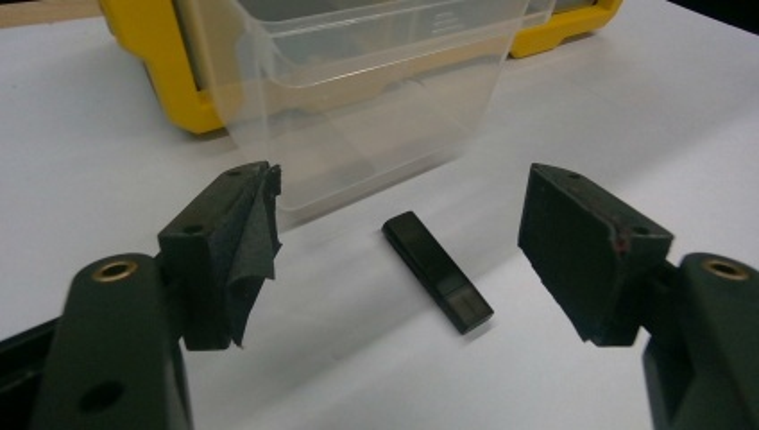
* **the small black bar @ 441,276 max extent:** 6.0 cm
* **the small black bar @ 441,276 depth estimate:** 16.5 cm
